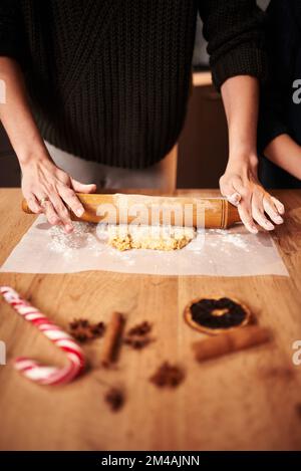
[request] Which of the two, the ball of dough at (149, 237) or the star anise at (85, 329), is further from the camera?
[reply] The ball of dough is deeper.
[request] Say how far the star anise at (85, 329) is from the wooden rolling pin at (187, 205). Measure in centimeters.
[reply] Roughly 28.1 cm.
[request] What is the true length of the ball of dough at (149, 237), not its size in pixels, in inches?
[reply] 4.9 in or so.
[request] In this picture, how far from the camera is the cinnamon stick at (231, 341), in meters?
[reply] Its depth is about 0.695 m.
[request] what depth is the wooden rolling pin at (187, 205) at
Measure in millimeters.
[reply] I'd estimate 919 mm.
